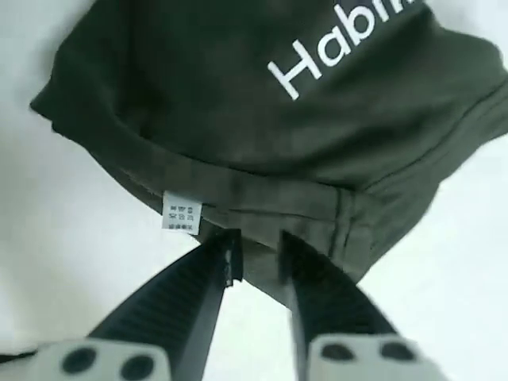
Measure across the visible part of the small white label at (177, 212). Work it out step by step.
True size ~ 1.6 cm
Opposite edges: (163, 209), (200, 217)
Size in pixels = sqrt((200 - 163)**2 + (217 - 209)**2) = 38 px
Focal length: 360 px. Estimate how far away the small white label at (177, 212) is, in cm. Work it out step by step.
Depth = focal length * true size / size in pixels = 360 * 1.6 / 38 = 15.2 cm
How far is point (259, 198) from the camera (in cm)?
15.2
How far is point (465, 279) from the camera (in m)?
0.21
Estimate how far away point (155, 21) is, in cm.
14.1
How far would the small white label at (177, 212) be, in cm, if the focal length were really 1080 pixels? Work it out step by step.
Depth = focal length * true size / size in pixels = 1080 * 1.6 / 38 = 45.5 cm
